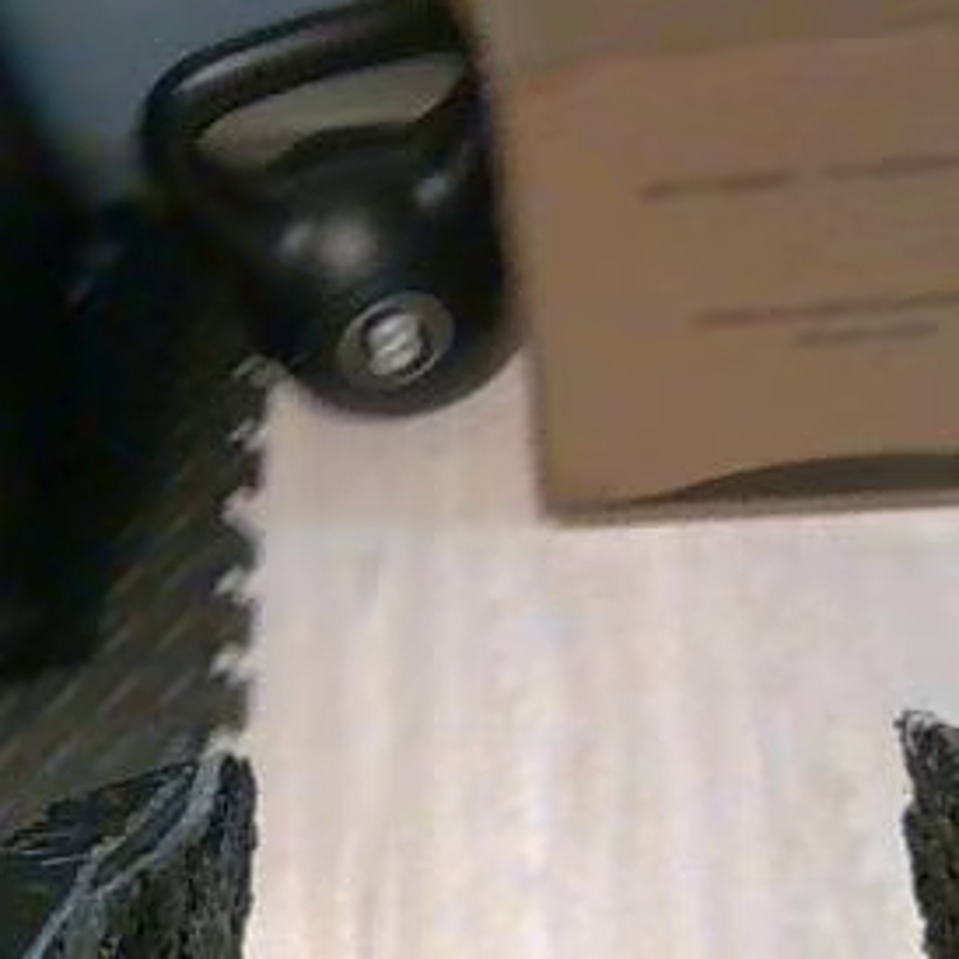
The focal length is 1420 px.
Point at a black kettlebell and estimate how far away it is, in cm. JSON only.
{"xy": [369, 250], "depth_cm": 83.5}
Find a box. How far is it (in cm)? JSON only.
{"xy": [925, 166], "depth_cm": 60.4}
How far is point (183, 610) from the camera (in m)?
0.853
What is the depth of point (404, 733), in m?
0.805
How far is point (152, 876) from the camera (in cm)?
8.4
